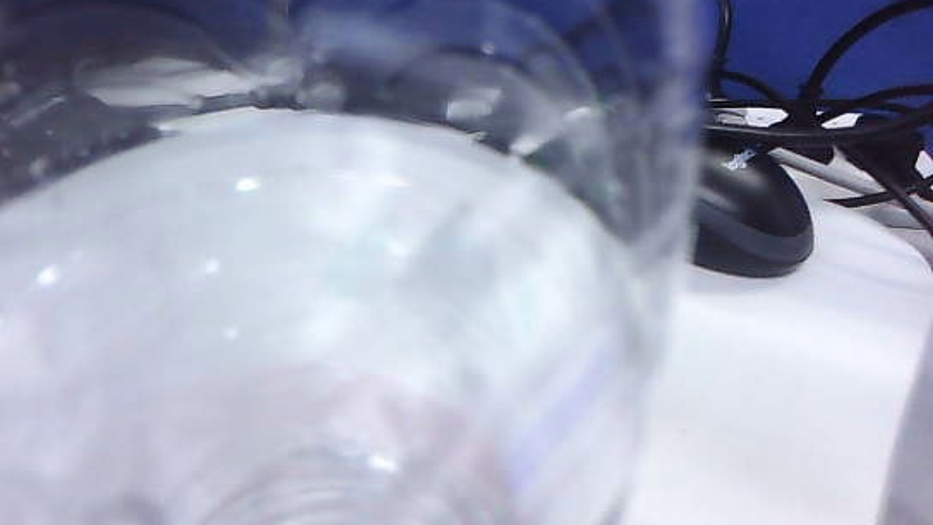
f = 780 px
The estimated width of the black mouse at (755, 232) is 4.0 centimeters.
